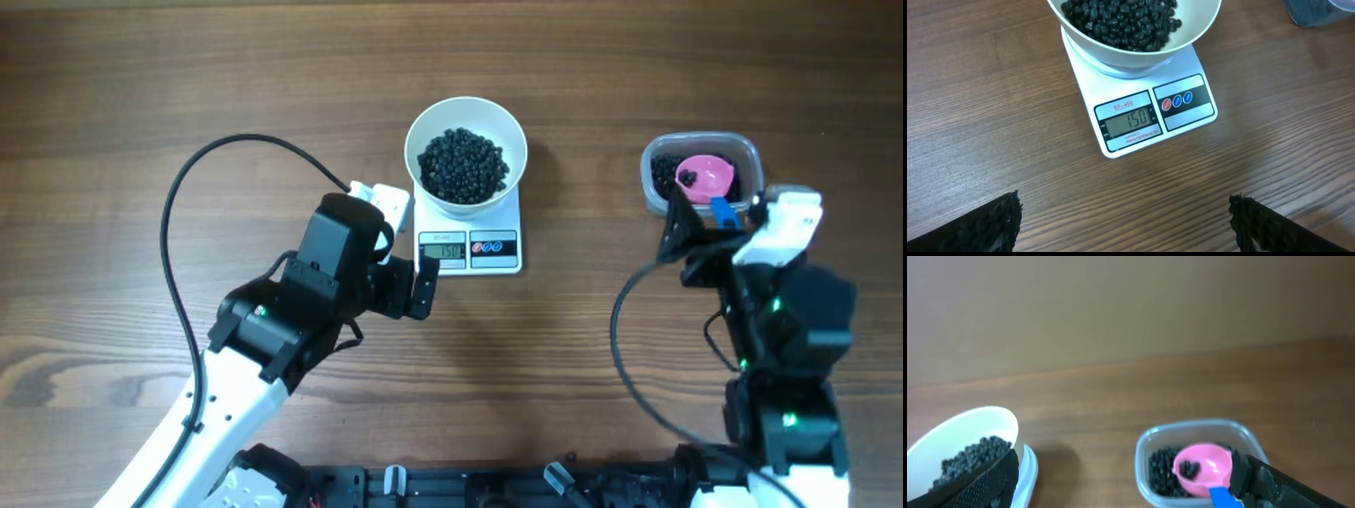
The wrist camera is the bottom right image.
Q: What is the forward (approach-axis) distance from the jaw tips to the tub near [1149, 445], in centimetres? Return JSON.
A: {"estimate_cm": 18.9}
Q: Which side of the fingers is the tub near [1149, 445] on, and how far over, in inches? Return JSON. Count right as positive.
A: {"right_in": 1.1}
